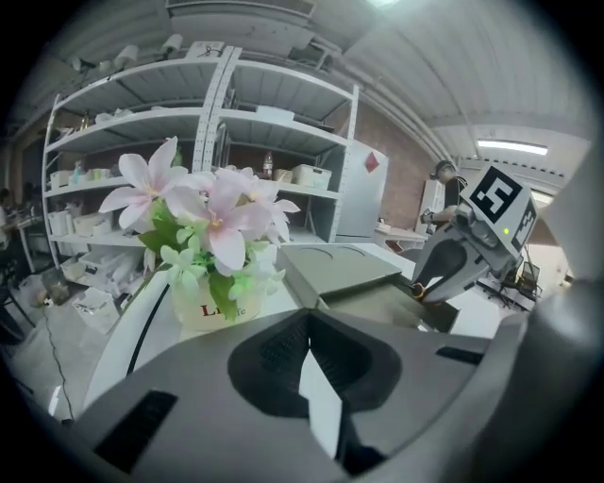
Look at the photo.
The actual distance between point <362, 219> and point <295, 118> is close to 131 centimetres.
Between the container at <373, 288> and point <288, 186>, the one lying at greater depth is point <288, 186>.
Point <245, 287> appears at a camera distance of 10 centimetres.
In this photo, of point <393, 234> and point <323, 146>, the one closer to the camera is point <323, 146>.
